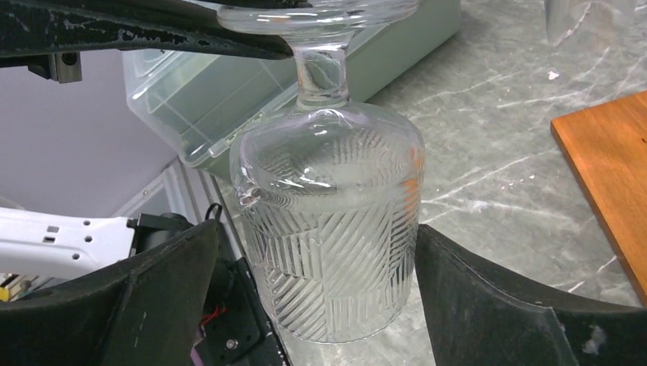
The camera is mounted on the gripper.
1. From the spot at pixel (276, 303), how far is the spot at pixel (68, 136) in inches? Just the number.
22.9
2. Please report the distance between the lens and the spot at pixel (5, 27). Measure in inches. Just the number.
3.3
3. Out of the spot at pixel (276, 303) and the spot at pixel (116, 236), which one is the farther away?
spot at pixel (116, 236)
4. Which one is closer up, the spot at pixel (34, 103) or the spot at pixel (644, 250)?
spot at pixel (644, 250)
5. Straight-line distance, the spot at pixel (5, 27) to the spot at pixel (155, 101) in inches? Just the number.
13.0
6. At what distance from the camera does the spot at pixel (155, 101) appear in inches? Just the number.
15.4
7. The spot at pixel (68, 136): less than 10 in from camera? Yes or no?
no
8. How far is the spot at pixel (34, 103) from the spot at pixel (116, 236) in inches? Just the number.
12.1
